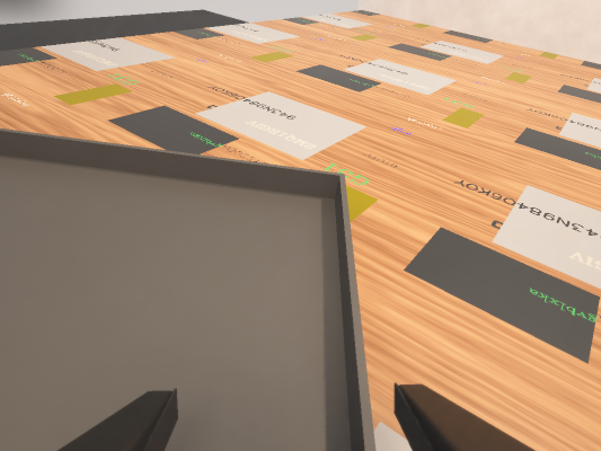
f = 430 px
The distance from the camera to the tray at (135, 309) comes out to 15.6 cm.
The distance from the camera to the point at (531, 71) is 59.9 cm.
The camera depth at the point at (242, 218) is 21.3 cm.
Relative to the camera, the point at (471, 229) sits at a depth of 24.0 cm.
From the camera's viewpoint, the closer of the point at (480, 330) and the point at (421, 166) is the point at (480, 330).
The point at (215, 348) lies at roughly 14.7 cm from the camera.
